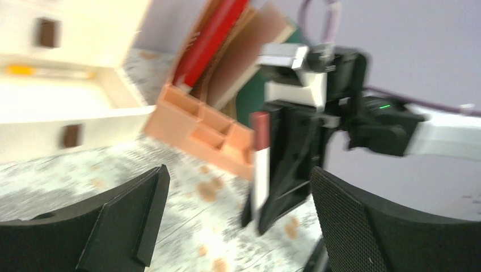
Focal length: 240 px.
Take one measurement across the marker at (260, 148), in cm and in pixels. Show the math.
Real size: about 9.7 cm
Endpoints: (260, 111), (260, 215)
Size in the image = 215 - 111 = 104 px
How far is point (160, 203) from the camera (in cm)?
13.3
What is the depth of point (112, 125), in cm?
37.4
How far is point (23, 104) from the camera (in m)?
0.36
